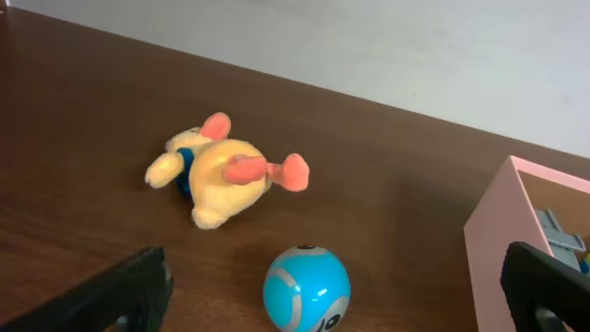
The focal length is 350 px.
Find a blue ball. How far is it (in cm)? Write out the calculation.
Position in the image: (306, 281)
Edges: (263, 288), (350, 288)
Apparent size = 350 − 263 = 87 px
Physical size ≈ 5.6 cm
Depth = focal length × physical size / apparent size = 350 × 5.6 / 87 = 22.5 cm
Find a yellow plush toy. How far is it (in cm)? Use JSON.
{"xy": [220, 169], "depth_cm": 27.7}
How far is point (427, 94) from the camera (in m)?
0.615
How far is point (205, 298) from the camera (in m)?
0.247
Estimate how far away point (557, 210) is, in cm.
34.9
